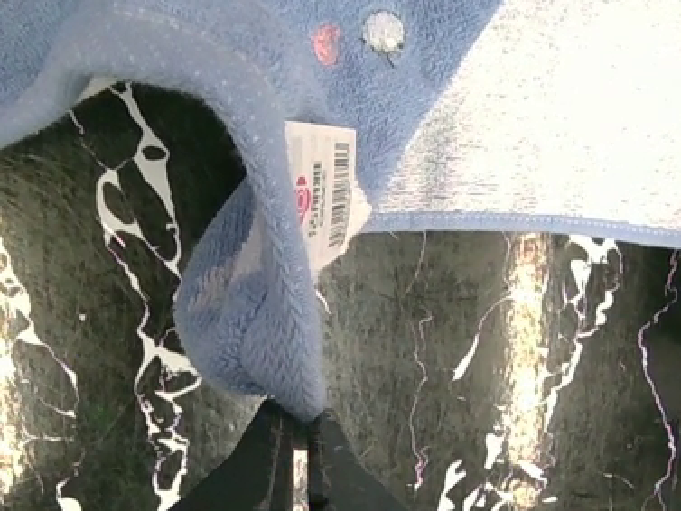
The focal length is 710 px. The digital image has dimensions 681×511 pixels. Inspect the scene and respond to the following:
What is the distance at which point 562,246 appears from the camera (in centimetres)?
26.8

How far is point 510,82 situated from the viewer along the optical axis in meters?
0.249

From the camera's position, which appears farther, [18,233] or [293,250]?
[18,233]

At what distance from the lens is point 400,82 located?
0.227 meters

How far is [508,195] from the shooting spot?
0.257 meters

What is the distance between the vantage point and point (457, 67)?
0.238 meters

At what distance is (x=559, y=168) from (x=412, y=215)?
0.058 metres

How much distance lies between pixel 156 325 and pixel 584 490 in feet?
0.601

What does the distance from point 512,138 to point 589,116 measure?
31 millimetres

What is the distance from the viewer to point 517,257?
26.4 centimetres

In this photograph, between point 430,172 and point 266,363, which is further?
point 430,172

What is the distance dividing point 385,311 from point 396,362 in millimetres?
19

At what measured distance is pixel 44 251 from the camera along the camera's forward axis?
22.1 centimetres

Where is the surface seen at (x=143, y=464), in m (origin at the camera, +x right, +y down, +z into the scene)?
(-0.068, 0.072, 0.234)

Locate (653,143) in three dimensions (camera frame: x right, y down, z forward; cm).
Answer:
(11.5, -4.0, 26.7)

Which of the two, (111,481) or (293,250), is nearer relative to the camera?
(293,250)

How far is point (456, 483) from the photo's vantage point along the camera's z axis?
10.48 inches
